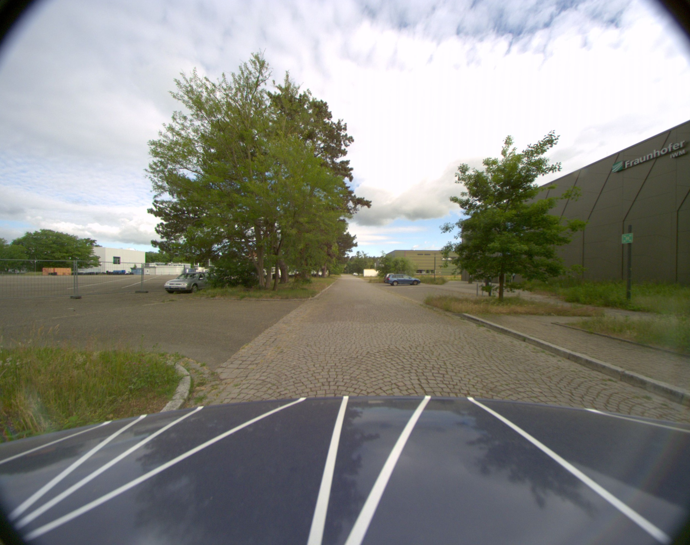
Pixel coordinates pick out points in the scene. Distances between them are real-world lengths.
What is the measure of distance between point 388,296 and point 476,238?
8.34 meters

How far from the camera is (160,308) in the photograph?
1093 centimetres

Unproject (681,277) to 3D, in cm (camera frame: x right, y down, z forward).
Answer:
(1919, 16, 1386)

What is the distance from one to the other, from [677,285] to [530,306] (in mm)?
12252

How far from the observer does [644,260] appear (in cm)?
1556

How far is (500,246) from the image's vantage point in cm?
883

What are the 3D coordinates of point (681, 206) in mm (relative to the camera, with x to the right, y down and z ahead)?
(19170, -3919, 13839)

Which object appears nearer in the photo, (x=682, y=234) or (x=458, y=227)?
(x=458, y=227)

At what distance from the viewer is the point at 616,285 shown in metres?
13.3

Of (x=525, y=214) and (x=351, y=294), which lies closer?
(x=525, y=214)

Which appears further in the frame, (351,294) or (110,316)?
(351,294)

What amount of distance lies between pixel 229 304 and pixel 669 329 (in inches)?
577

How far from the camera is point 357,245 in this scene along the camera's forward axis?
54.9 m

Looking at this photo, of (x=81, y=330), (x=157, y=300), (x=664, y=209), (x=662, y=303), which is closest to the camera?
(x=81, y=330)

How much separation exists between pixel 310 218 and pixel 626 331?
443 inches

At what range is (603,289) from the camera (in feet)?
40.1

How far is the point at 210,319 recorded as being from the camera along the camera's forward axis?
8374 mm

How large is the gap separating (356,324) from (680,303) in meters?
12.5

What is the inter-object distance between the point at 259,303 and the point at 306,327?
654cm

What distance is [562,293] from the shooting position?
1438cm

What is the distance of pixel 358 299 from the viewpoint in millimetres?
14924

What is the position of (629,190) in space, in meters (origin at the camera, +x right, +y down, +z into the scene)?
(19.20, -5.70, 16.43)

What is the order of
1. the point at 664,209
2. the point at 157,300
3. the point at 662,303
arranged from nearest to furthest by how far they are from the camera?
the point at 662,303, the point at 157,300, the point at 664,209
